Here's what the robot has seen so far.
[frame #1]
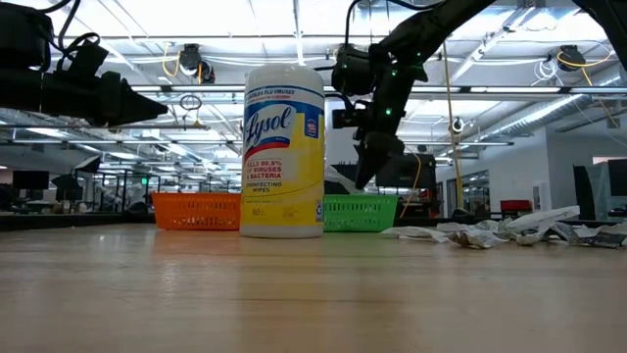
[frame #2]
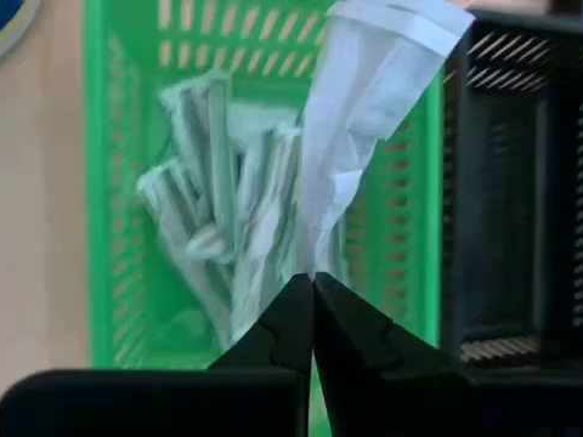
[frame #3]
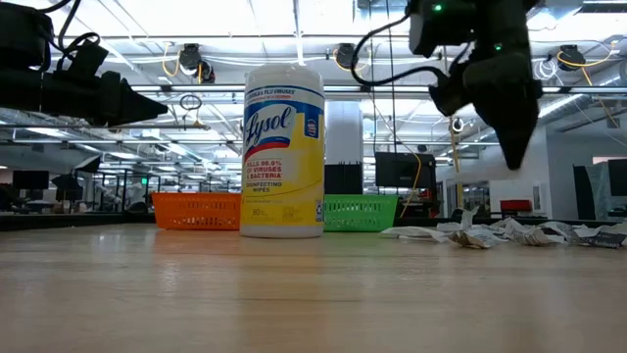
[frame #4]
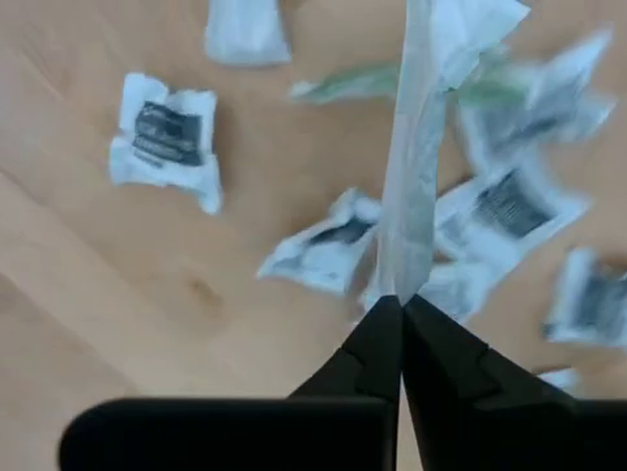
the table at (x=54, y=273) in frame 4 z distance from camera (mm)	213
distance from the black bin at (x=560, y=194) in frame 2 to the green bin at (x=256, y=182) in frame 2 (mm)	168
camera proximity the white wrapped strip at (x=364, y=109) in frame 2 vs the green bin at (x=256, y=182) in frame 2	white wrapped strip
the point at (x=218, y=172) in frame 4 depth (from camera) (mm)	182
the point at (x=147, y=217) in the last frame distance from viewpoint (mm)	196
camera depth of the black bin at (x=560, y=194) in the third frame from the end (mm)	217
